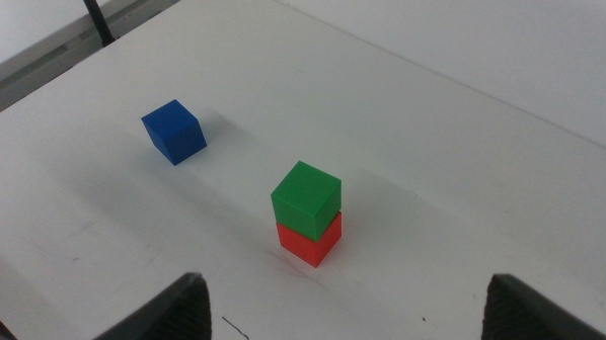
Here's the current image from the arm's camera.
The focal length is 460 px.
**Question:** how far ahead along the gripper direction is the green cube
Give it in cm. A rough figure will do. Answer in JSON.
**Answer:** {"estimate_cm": 30}

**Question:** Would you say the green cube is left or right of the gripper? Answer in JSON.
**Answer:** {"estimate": "left"}

